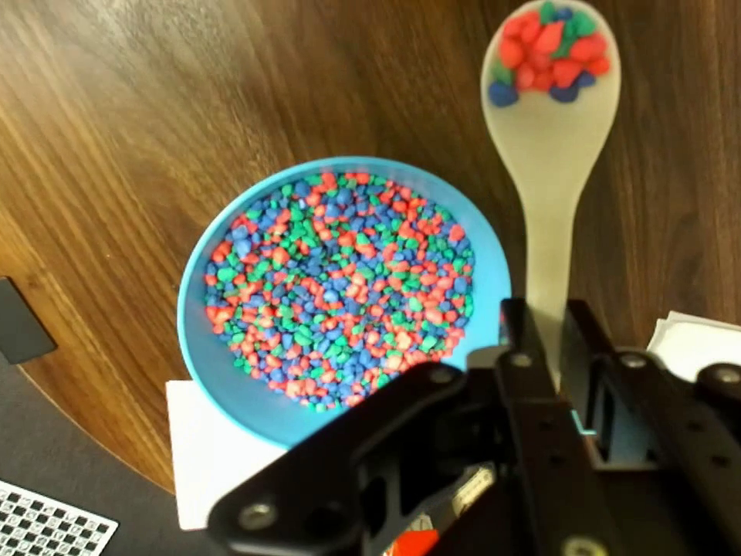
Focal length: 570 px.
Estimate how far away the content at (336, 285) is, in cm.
31.9
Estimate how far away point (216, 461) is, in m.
0.390
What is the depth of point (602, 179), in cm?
38.3
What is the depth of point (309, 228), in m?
0.300
